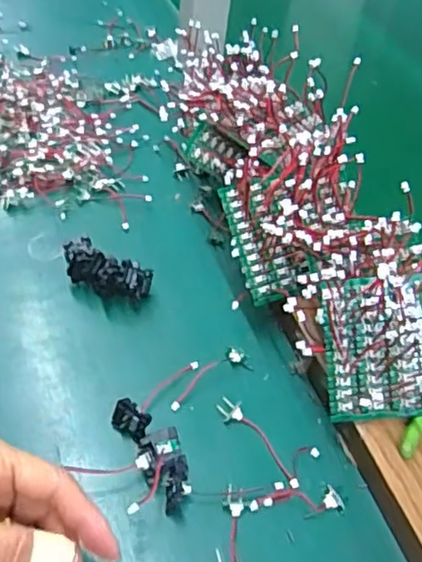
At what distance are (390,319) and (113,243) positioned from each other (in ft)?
0.733

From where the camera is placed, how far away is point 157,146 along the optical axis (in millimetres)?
551

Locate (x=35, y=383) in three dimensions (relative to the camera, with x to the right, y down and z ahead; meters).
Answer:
(-0.112, 0.066, 0.398)

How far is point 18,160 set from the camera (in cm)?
51.7

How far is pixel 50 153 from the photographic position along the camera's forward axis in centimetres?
52.4

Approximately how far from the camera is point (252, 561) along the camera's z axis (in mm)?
344

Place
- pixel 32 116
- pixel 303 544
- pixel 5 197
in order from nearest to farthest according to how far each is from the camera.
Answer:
1. pixel 303 544
2. pixel 5 197
3. pixel 32 116

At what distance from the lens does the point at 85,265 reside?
0.434 metres

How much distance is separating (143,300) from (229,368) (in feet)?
0.263

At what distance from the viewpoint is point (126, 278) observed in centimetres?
42.7

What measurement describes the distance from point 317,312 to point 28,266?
22.2cm

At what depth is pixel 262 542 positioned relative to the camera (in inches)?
13.77

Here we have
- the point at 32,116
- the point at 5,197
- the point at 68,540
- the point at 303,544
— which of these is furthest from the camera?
the point at 32,116

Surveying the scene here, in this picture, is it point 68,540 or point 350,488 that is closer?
point 68,540

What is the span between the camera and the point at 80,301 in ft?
1.445

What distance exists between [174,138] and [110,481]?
315mm

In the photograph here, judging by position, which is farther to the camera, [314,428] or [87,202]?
[87,202]

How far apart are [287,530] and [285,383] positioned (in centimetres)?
9.3

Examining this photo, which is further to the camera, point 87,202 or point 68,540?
point 87,202

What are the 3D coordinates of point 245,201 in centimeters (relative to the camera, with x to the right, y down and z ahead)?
(2.3, -5.3, 41.0)

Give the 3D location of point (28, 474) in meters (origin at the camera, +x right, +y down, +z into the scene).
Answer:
(-0.085, 0.090, 0.291)

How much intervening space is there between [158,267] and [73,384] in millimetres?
112

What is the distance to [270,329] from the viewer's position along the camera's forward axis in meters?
0.435
